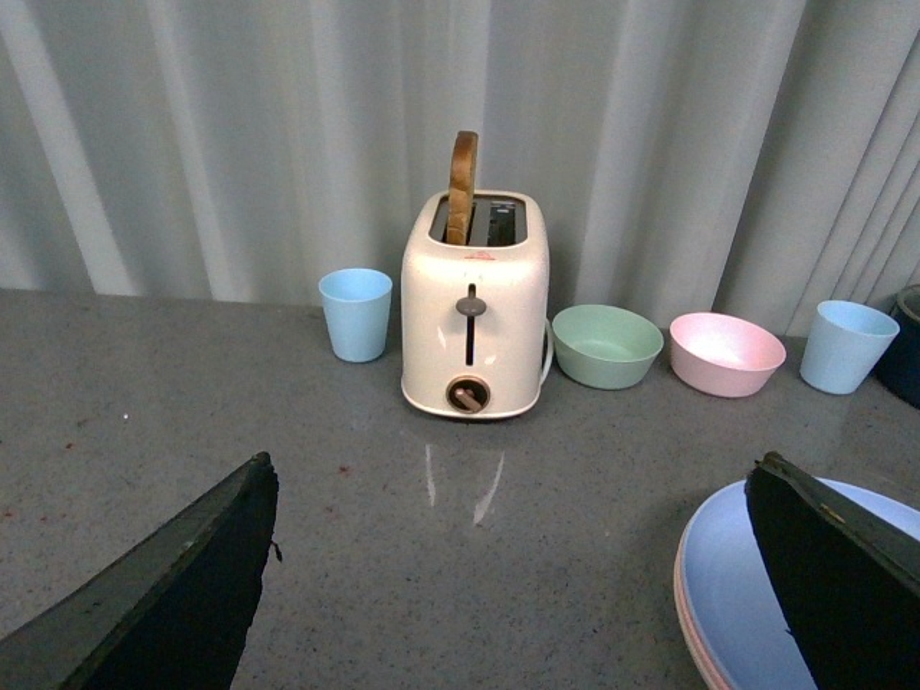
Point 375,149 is 202 millimeters above the tabletop.
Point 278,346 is 0 millimeters above the tabletop.
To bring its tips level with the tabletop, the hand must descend 276 millimeters.
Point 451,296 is 141 millimeters above the tabletop.
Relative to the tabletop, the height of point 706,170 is 202 millimeters.
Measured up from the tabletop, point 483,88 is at 272 millimeters.
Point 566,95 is 266 millimeters above the tabletop.
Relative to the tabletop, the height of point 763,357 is 31 millimeters.
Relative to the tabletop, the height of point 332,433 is 0 millimeters.
